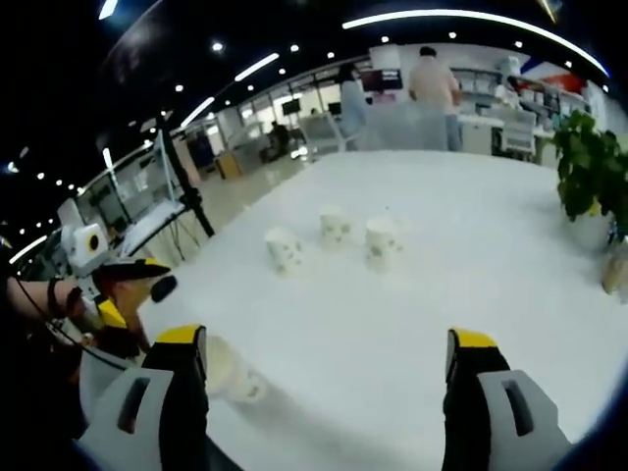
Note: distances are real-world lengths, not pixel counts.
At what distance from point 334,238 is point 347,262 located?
5.3 cm

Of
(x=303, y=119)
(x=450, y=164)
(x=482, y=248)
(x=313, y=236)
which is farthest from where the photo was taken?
(x=303, y=119)

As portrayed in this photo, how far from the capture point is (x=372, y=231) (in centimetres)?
30.8

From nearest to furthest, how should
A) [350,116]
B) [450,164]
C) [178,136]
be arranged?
[450,164], [350,116], [178,136]

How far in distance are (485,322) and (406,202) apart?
36.6 centimetres

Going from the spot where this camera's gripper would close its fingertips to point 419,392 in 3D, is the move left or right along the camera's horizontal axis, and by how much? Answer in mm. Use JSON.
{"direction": "right", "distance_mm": 96}

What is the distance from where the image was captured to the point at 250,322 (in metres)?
0.314

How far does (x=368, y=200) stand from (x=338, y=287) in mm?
310

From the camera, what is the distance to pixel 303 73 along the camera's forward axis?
4.177 metres

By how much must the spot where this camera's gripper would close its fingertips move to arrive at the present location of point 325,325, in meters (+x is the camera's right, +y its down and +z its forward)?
(-0.011, 0.069, 0.156)

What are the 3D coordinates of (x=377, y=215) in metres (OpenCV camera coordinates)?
(0.126, -0.057, 0.491)

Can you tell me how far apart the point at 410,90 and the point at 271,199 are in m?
2.188

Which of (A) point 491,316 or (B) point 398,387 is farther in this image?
(A) point 491,316

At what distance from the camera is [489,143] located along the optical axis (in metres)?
1.815

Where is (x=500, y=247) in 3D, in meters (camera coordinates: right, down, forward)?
(0.341, 0.017, 0.298)

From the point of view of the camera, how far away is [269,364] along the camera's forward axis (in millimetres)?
245

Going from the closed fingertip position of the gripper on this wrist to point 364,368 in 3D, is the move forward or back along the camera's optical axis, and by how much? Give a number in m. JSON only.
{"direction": "forward", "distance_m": 0.089}

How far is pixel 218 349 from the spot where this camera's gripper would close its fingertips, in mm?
146

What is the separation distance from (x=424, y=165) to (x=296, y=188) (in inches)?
20.01

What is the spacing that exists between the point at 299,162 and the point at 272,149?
1.062 metres

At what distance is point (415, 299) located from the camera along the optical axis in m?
0.279

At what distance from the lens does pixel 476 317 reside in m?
0.220

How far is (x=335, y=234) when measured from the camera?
392mm

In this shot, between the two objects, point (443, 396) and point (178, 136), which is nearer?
point (443, 396)

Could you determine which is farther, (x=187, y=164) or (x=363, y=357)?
(x=187, y=164)

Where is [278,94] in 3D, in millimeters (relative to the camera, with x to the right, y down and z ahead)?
(-1298, -4012, 4675)

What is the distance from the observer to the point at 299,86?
14.610ft
